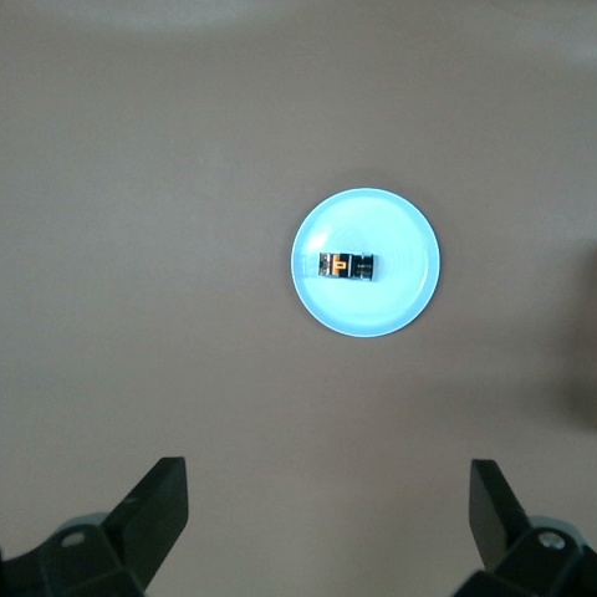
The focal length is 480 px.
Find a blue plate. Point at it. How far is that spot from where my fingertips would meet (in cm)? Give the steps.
Where the fingertips would meet: at (328, 486), depth ≈ 16.4 cm
Blue plate: at (374, 223), depth ≈ 61.4 cm
Forward = object depth − fingertip depth = 61.4 − 16.4 = 45.0 cm
Right of the fingertips ≈ 3.1 cm
Down from the fingertips ≈ -16.5 cm
Distance = √(forward² + right² + down²) = √(45.0² + 3.1² + (-16.5)²) = 48.0 cm
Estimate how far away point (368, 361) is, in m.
0.628
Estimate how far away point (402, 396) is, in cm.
63.0
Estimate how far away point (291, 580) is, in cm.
64.7
